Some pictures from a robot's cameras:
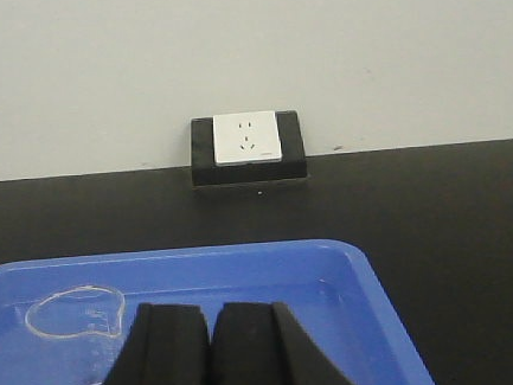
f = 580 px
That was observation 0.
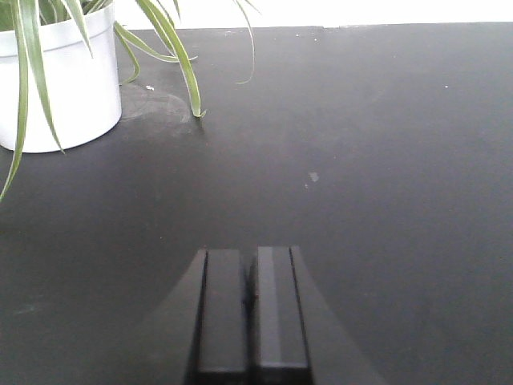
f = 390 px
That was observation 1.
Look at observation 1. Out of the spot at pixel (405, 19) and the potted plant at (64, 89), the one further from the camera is the spot at pixel (405, 19).
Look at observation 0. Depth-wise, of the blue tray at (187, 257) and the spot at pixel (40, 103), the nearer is the blue tray at (187, 257).
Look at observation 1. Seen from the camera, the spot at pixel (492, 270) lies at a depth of 28 centimetres.
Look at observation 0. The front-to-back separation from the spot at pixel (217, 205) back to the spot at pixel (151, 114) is 12 centimetres.
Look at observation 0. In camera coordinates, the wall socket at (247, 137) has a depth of 77 centimetres.
